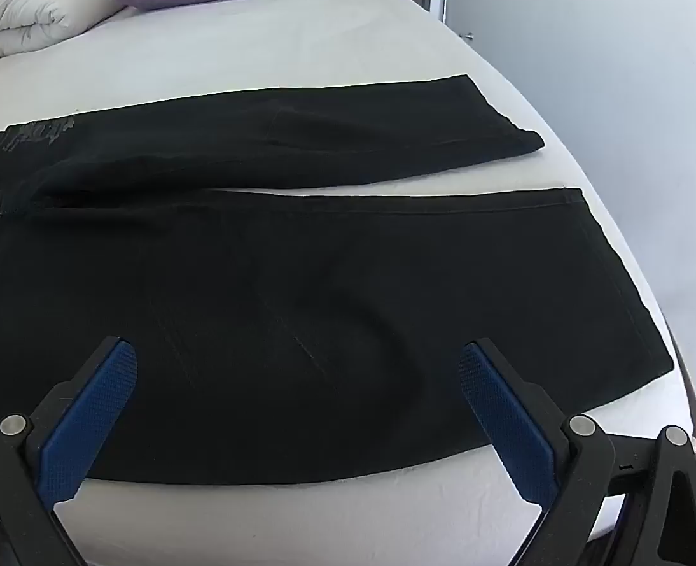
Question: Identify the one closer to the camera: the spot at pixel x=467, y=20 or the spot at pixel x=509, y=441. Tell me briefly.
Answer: It looks like the spot at pixel x=509, y=441 is nearer.

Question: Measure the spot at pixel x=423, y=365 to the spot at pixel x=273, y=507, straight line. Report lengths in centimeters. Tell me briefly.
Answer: Roughly 10.9 cm.

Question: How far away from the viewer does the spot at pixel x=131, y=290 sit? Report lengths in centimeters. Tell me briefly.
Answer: Roughly 22.3 cm from the viewpoint.

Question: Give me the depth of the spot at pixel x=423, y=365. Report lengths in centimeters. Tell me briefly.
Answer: 21.2 cm from the camera.

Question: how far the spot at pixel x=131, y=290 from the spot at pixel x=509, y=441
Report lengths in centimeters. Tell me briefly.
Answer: Roughly 22.7 cm in a straight line.

